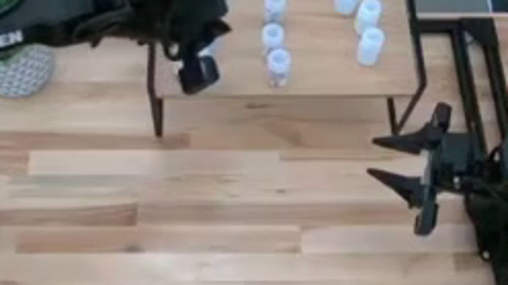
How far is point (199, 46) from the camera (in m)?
0.84
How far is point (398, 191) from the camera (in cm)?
90.3
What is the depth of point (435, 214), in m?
0.84
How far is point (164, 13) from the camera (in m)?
0.79
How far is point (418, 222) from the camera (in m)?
0.84
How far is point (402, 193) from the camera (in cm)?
90.2
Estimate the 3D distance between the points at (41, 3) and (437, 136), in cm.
55.0
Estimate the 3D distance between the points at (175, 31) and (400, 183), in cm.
36.5
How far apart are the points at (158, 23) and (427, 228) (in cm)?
43.3
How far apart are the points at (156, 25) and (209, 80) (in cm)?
9.4
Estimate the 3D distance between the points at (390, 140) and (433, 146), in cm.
5.9
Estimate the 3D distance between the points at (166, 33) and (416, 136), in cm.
37.5
